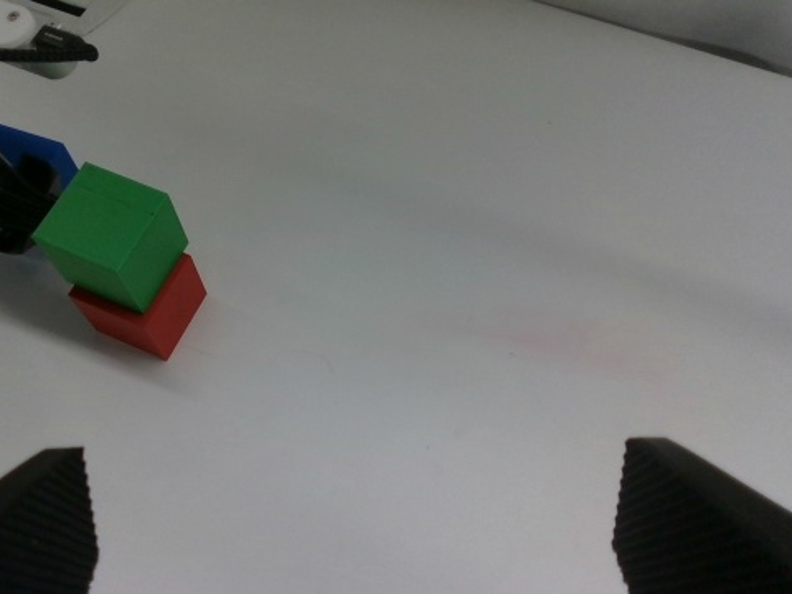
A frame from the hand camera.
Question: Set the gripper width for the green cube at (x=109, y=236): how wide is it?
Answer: 6.9 cm

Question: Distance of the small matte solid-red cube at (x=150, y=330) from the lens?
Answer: 42.1 cm

